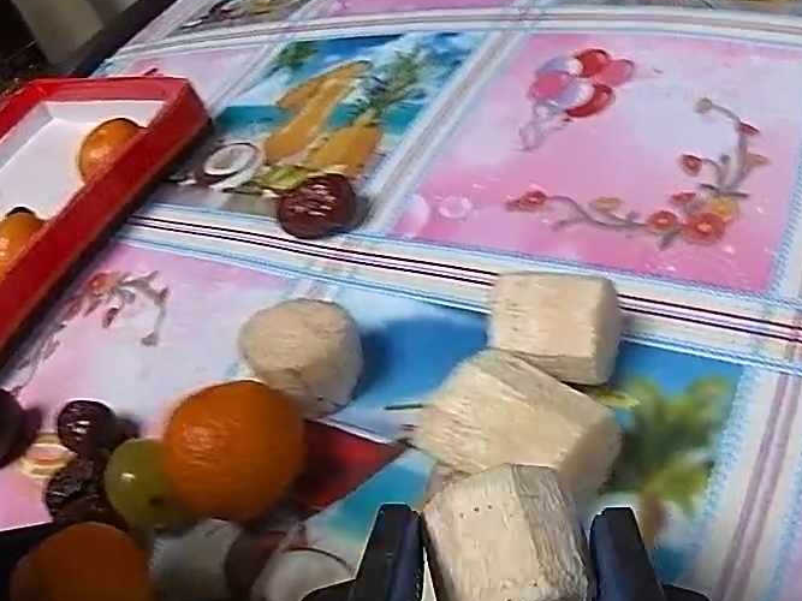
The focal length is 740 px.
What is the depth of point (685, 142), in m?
0.23
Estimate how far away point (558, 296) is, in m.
0.17
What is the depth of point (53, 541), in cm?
13.8
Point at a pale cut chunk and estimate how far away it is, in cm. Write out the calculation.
Position in the image: (504, 570)
Edges: (433, 571), (583, 539)
Size in the image = √((583 - 433)² + (571 - 539)²) = 153 px
Actual size ≈ 2.4 cm
Depth = focal length · actual size / size in the image = 740 · 2.4 / 153 = 11.6 cm
